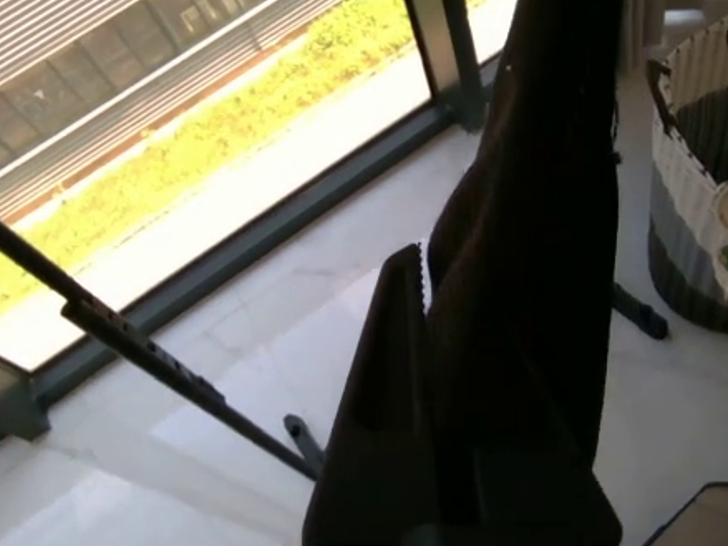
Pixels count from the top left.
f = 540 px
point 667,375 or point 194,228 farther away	point 194,228
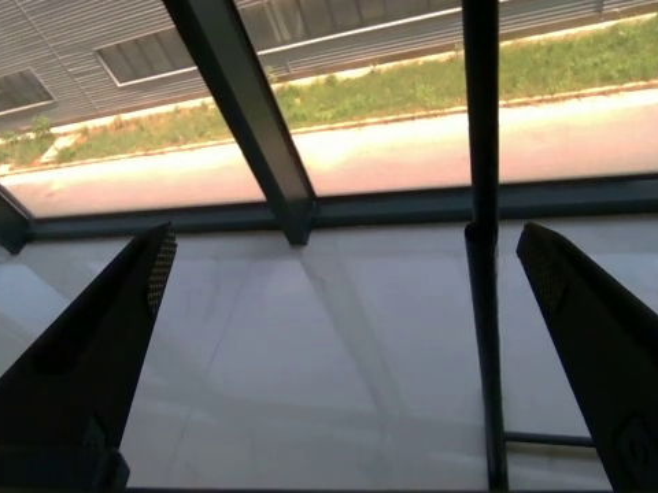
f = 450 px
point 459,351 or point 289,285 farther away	point 289,285
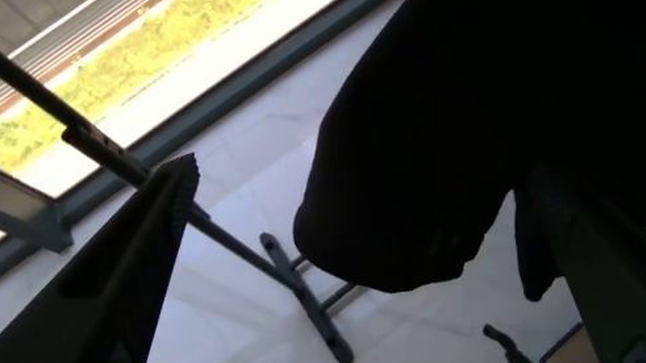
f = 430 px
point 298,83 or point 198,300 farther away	point 298,83
